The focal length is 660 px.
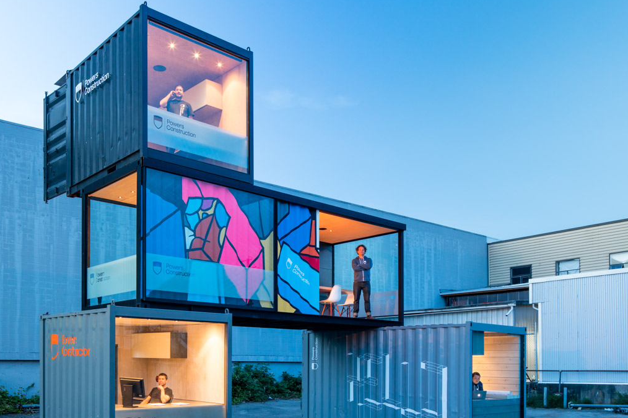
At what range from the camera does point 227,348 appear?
11655 mm

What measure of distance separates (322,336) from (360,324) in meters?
1.79

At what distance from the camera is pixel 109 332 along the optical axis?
33.9ft

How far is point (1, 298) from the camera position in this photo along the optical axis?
19.8 meters

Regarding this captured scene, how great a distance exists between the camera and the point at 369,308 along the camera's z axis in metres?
15.8

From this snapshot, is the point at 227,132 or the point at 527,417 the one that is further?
the point at 527,417

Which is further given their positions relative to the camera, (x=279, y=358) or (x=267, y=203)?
(x=279, y=358)

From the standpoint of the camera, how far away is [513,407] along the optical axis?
49.3ft

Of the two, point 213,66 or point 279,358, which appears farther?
point 279,358

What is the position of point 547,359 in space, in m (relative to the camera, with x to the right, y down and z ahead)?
(8.65, 5.58, 24.32)

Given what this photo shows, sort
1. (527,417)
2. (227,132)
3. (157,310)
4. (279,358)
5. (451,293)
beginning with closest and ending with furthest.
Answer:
1. (157,310)
2. (227,132)
3. (527,417)
4. (279,358)
5. (451,293)

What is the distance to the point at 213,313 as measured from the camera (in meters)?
11.6

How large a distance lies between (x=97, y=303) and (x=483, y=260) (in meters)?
28.5

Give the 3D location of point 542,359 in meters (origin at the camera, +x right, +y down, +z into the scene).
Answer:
(8.50, 5.61, 24.50)

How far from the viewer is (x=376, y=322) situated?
616 inches

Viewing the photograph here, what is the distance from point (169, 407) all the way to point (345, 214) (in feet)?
19.4

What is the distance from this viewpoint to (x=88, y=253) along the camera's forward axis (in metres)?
13.3

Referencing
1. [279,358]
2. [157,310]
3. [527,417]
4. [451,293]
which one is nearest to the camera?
[157,310]

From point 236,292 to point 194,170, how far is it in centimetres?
244

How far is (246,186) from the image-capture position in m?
12.8

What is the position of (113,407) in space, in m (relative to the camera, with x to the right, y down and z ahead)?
(-3.09, 3.06, 10.15)

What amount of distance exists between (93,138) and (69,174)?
121cm

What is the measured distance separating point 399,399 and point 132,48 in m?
9.38
